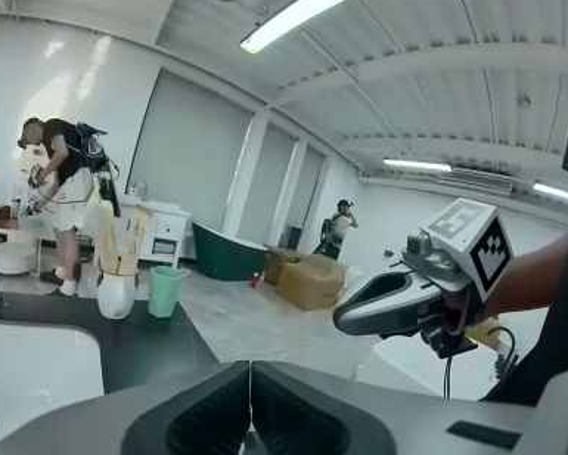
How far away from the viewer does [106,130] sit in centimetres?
204.4

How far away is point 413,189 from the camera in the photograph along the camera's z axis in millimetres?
4209

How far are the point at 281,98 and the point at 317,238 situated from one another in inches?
101.87

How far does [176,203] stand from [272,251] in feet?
5.230

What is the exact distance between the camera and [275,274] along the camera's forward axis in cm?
325.8

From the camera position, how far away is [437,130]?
2.708 m

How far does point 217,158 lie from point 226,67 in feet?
4.208

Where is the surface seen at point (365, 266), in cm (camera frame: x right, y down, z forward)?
(168.4, 77.8, 452.4)

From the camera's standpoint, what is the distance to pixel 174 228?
243.3 cm

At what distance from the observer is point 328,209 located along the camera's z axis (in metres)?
4.490

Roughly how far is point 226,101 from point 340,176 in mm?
2578

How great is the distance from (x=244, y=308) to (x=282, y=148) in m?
2.720

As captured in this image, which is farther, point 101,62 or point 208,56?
point 208,56

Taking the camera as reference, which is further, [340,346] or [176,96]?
[176,96]

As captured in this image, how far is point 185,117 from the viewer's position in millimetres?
2718

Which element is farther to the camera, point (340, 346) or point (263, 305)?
point (263, 305)

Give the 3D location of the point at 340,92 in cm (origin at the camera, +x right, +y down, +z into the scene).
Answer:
(74.7, -171.3, 267.6)

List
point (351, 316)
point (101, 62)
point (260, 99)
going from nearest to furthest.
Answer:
point (351, 316) < point (101, 62) < point (260, 99)

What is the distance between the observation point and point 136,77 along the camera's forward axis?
2112mm

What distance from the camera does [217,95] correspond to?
2.922 meters

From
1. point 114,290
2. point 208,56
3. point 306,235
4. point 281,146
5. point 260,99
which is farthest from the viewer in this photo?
point 306,235

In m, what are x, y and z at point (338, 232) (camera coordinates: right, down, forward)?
(1.038, 0.090, 4.266)

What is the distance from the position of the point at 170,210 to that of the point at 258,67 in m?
2.147
